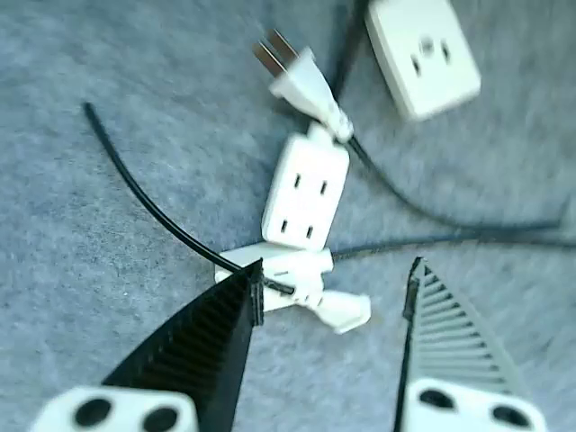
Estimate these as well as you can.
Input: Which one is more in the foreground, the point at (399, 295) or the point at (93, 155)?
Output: the point at (93, 155)
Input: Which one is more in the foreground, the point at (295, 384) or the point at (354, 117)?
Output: the point at (354, 117)
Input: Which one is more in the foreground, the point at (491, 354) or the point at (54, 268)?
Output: the point at (491, 354)
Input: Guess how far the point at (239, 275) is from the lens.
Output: 125 mm
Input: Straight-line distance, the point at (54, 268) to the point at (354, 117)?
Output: 170 mm
